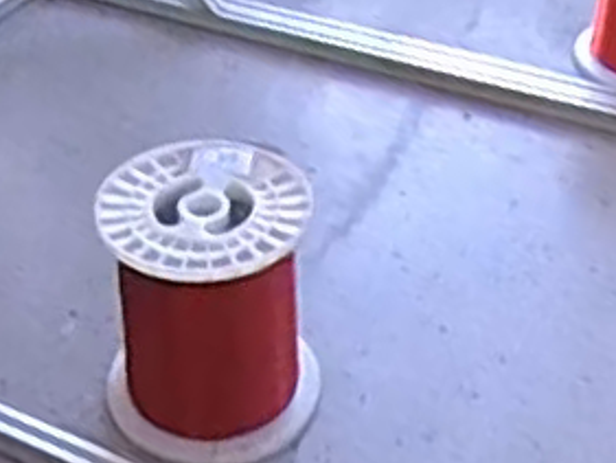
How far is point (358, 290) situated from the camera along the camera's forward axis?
4.546 feet

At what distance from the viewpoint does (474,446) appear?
3.994 ft

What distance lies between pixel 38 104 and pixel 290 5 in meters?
0.430

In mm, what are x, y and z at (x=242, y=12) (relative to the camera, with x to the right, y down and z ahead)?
(-98, -327, 1856)

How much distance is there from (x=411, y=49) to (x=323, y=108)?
0.190 metres

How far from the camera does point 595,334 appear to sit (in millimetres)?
1324

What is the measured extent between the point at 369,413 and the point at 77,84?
713 mm

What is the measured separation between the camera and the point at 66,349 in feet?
4.257

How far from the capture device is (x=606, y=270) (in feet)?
4.582

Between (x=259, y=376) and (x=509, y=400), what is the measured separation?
0.844ft

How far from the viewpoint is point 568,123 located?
5.272 feet

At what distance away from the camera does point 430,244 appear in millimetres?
1443

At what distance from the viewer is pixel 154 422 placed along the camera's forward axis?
120.2cm

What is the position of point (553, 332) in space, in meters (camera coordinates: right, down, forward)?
(0.254, 0.104, 1.328)

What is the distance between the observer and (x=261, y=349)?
1175 millimetres

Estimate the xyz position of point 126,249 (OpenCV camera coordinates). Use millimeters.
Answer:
(-158, 15, 1085)

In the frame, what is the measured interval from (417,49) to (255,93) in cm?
24.6

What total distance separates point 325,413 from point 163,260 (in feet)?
0.845
